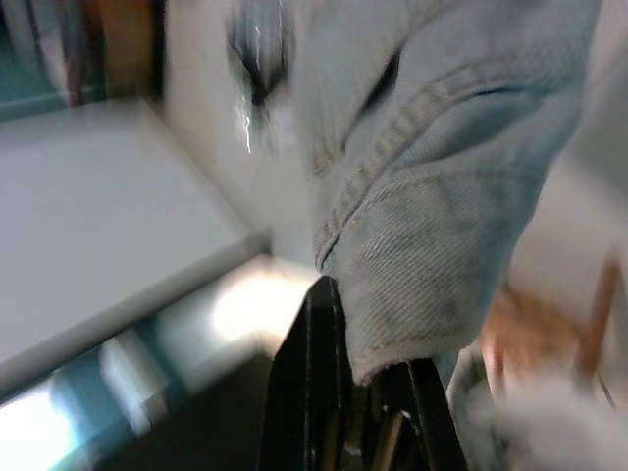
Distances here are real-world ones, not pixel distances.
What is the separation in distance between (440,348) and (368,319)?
0.044 feet

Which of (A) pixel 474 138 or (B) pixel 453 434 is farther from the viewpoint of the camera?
(A) pixel 474 138

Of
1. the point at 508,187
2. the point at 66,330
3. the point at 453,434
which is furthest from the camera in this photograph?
the point at 66,330

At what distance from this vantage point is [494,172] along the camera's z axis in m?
0.091

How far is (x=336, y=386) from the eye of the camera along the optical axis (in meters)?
0.068

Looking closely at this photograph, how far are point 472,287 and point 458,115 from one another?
0.047m

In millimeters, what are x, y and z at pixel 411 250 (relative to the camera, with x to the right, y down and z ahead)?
(18, 3, 76)

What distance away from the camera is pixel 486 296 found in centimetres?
7.8

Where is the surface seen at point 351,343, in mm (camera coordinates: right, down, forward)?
(6, 20, 72)

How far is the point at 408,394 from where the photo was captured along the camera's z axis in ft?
0.219

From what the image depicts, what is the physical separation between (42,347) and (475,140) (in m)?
1.143

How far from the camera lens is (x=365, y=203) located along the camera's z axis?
9.3 centimetres

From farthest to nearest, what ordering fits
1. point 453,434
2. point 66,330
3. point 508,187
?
1. point 66,330
2. point 508,187
3. point 453,434

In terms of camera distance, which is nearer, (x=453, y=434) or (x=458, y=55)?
(x=453, y=434)

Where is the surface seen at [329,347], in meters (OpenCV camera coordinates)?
(0.002, 0.020, 0.071)

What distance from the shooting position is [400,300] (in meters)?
0.072

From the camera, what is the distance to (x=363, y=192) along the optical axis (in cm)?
9.7

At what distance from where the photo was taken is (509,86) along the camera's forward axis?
10.3 cm

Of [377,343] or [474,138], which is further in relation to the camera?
[474,138]

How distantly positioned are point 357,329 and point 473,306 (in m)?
0.022

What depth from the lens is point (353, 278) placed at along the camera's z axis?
7.8 cm
